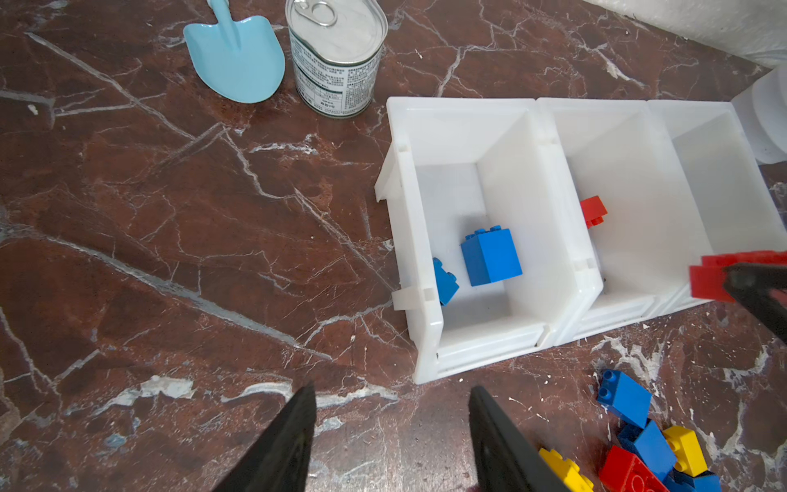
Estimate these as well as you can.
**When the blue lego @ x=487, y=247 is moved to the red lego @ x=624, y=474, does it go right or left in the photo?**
right

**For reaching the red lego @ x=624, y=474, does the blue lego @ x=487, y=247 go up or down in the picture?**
down

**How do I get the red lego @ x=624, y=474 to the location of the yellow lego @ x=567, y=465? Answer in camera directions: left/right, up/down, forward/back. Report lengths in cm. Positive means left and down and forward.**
[+5.8, -1.9, -1.6]

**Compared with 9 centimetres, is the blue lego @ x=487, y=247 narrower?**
yes

